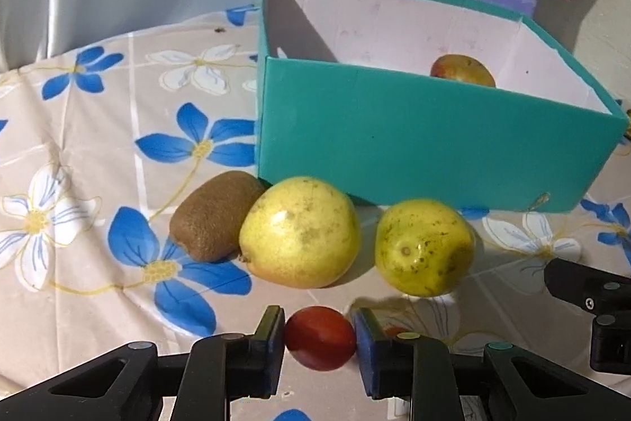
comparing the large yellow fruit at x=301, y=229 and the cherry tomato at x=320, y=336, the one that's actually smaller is the cherry tomato.
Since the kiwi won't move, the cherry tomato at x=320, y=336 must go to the left in the image to meet it.
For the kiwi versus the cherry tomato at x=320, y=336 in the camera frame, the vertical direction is up.
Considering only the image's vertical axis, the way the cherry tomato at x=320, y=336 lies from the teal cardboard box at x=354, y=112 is down.
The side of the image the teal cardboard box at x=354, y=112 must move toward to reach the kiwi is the left.
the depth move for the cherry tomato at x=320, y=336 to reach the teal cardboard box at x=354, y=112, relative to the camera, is farther
